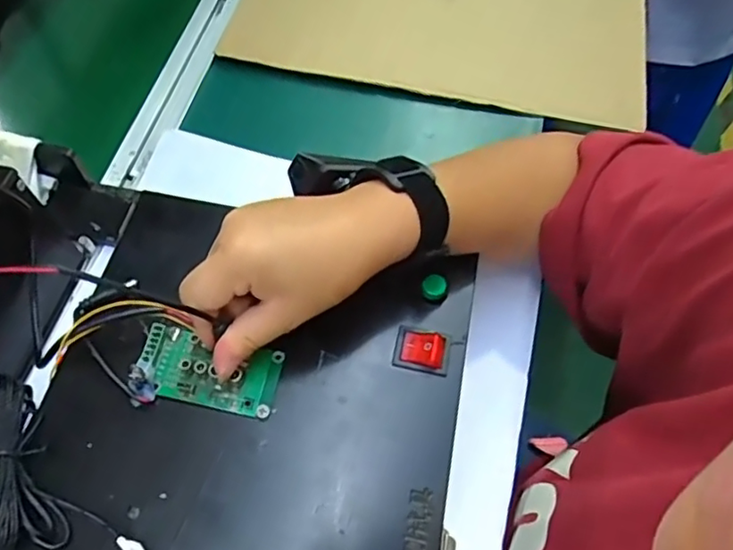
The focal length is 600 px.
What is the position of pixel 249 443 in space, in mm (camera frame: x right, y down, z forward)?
(-63, 91, 320)

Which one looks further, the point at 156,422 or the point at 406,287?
the point at 406,287

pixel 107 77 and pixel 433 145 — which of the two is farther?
pixel 107 77

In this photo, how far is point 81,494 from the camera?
305mm

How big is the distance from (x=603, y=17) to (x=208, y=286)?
0.77 metres

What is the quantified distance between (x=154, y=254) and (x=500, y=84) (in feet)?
2.50

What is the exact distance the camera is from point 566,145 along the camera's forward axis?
39.4cm

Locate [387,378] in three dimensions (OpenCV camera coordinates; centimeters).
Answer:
(1.2, 5.8, 34.1)

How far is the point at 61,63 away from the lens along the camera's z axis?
1036 millimetres

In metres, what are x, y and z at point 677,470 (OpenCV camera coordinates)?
(0.127, 0.080, 0.256)

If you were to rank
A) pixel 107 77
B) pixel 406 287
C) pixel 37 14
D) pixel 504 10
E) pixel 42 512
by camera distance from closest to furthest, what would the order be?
pixel 42 512, pixel 406 287, pixel 504 10, pixel 37 14, pixel 107 77

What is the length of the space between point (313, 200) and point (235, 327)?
0.08 meters

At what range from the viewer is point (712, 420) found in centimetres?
25.0

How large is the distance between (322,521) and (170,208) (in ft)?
0.74

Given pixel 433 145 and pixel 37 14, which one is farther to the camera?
pixel 37 14

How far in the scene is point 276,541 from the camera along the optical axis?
29.9cm

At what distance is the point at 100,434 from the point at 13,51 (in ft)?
3.12

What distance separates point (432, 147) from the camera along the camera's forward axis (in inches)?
22.11

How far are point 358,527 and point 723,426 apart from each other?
168mm

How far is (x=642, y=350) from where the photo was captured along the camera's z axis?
0.32 m

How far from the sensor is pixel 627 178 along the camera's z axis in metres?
0.33

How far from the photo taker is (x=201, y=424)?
0.33m

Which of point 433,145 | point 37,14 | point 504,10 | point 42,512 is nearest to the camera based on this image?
point 42,512
